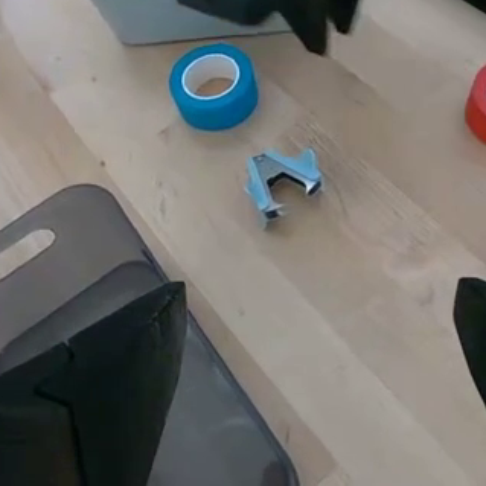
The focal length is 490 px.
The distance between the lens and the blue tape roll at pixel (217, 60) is 14.4 inches.
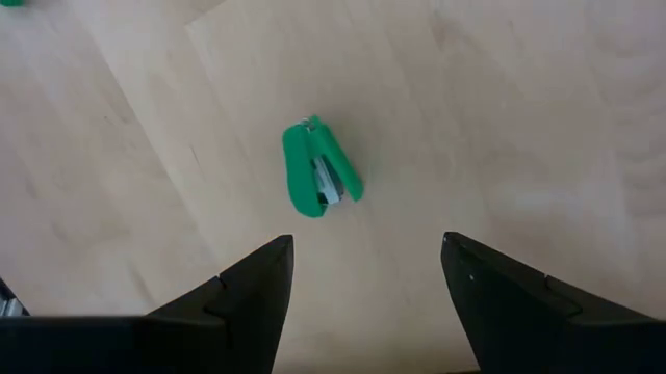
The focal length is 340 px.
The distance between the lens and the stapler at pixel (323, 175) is 5.3 inches.
